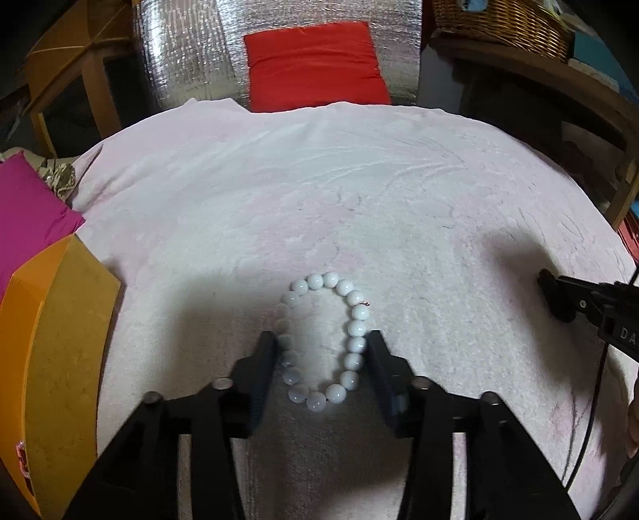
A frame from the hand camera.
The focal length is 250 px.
(1) Which has more distance from the camera: the surface at (509,235) or the surface at (216,396)?
Solution: surface at (509,235)
(2) The surface at (253,193) is how far from the camera (centimetres)? Number only.
Solution: 21.7
(3) Tell me the distance from the camera to the surface at (461,242). Report lengths in centimetres. Number only.
Solution: 15.9
(4) From the camera's point of view, is the surface at (244,316) more than 30 centimetres away? Answer yes or no.
Solution: No.
(5) Where along the depth axis is the surface at (393,225), counting from the camera (centimetres)? Number only.
Solution: 17.3
